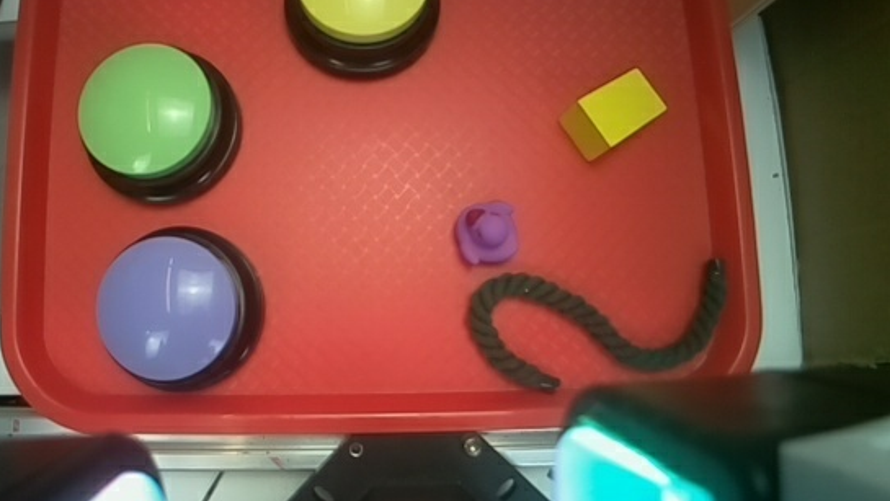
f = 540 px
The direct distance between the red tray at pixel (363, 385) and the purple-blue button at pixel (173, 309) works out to 10 centimeters.
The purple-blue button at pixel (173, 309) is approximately 7 centimeters in width.
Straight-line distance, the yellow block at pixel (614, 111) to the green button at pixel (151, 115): 25 centimeters.
